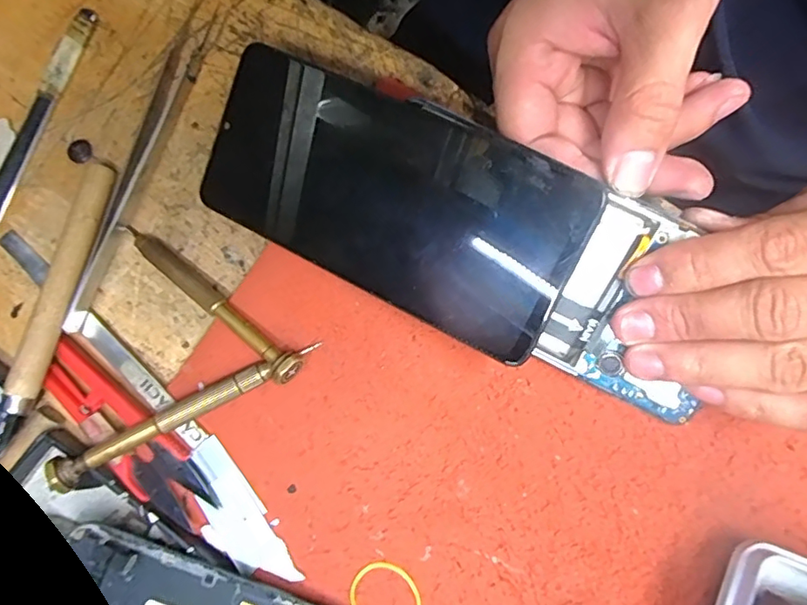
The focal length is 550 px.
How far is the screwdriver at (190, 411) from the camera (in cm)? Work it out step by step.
Edge pixels: (49, 482), (320, 345)
Real size across the view ≈ 12.1 cm
Size in the image = √((320 - 49)² + (482 - 345)²) = 304 px
Depth = focal length × real size / size in the image = 550 × 12.1 / 304 = 21.9 cm
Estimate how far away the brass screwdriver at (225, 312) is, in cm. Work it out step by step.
Edge pixels: (127, 225), (290, 379)
Real size across the view ≈ 9.3 cm
Size in the image = √((290 - 127)² + (379 - 225)²) = 224 px
Depth = focal length × real size / size in the image = 550 × 9.3 / 224 = 22.8 cm
